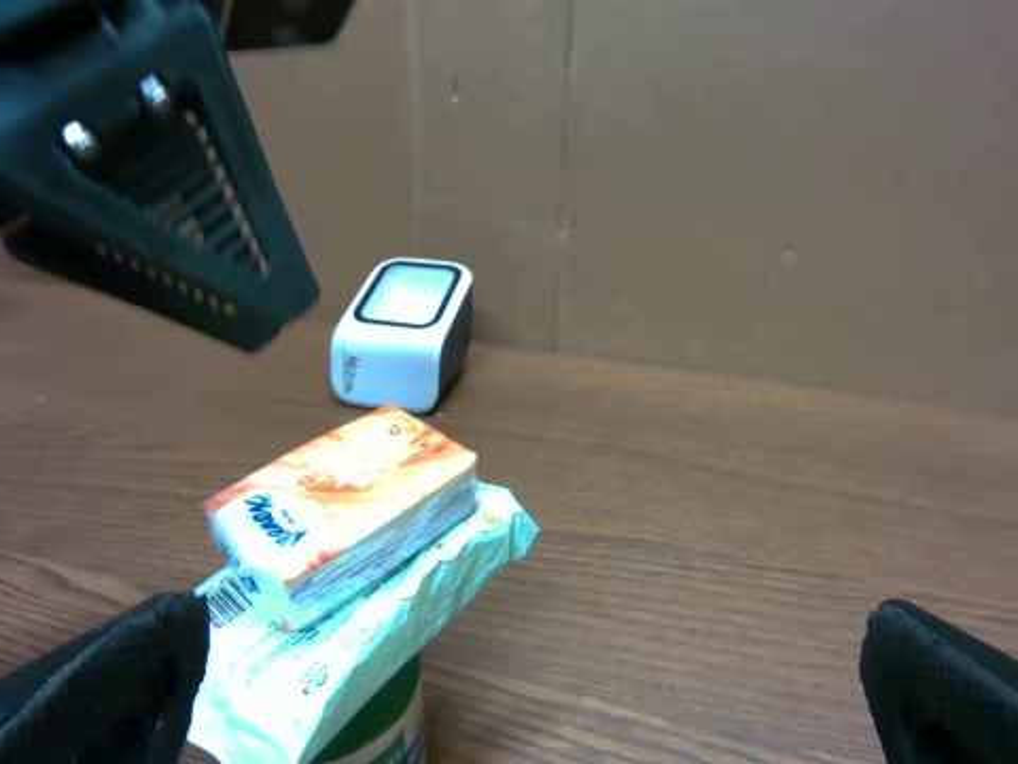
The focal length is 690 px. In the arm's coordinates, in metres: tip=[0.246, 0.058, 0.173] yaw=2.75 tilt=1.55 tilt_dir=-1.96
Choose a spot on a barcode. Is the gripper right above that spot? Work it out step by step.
Barcode: at (230, 597)
Spot straight below the gripper: below the picture
Error right in the picture ~ -0.086 m
Error up in the picture ~ 0.078 m
Picture right, in the arm's axes = (cos(yaw), sin(yaw)) = (cos(2.75), sin(2.75)) = (-0.924, 0.382)
Picture up, in the arm's axes = (-sin(yaw), cos(yaw)) = (-0.382, -0.924)
Move = error right * picture right + error up * picture up = -0.086 * (-0.924, 0.382) + 0.078 * (-0.382, -0.924) = (0.050, -0.105) m
Goal = tip + move = (0.246, 0.058) + (0.050, -0.105) = (0.296, -0.047) m
Length of the move = sqrt(0.050**2 + (-0.105)**2) = 0.116 m
Lined up (within 0.02 m)? 0.116 >= 0.02, so no
